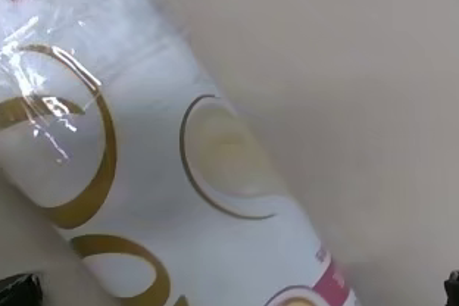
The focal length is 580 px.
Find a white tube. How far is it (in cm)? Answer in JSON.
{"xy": [162, 239], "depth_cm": 9.9}
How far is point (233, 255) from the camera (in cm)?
10.2
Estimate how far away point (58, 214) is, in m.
0.097
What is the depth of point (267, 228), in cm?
10.5
